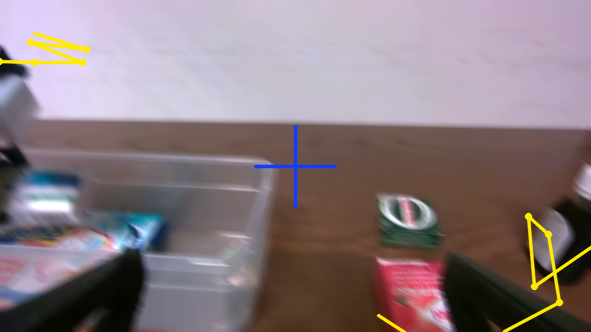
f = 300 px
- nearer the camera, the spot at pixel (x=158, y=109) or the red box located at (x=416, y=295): The red box located at (x=416, y=295).
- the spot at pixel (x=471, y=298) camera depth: 8.0 cm.
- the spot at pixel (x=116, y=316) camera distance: 8.3 cm.
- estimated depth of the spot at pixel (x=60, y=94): 60.2 cm.
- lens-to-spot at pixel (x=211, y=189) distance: 31.0 cm.
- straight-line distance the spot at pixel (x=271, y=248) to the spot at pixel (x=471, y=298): 26.0 cm.
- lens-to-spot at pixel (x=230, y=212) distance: 32.3 cm.
